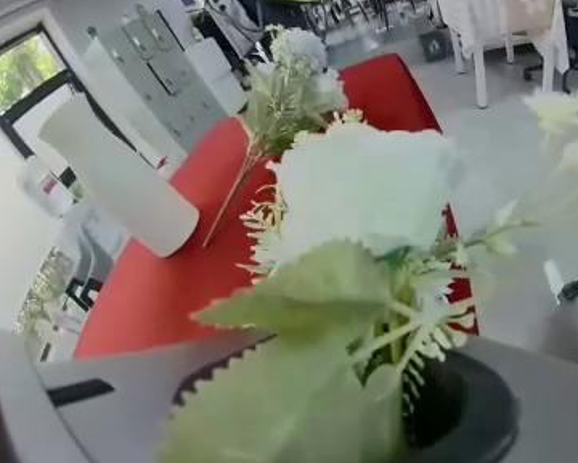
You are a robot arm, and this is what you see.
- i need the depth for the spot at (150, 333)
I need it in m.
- 0.274 m
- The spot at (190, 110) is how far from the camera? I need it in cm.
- 259.7 cm
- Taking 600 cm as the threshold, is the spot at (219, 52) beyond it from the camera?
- nope
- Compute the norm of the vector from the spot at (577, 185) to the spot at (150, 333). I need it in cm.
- 152.1 cm
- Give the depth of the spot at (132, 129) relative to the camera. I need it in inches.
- 97.1 in
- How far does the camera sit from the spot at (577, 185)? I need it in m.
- 0.604 m
